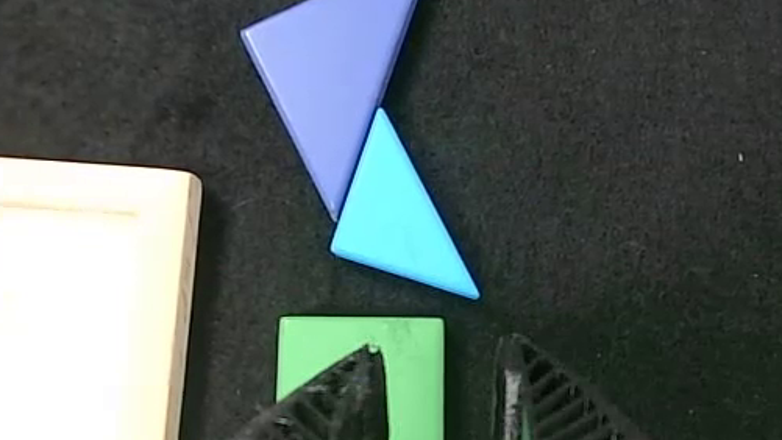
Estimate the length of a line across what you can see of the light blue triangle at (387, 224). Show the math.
Actual span: about 2.5 cm
Edge pixels: (334, 252), (431, 202)
Span in the image = sqrt((431 - 334)^2 + (252 - 202)^2) = 109 px
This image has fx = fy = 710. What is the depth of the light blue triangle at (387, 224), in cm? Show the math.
Depth = focal length * actual span / span in the image = 710 * 2.5 / 109 = 16.3 cm
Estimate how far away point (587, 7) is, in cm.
17.6
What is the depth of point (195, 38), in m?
0.171
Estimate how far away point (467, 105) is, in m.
0.172
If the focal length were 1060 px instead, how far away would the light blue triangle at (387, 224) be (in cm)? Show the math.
Depth = focal length * actual span / span in the image = 1060 * 2.5 / 109 = 24.3 cm
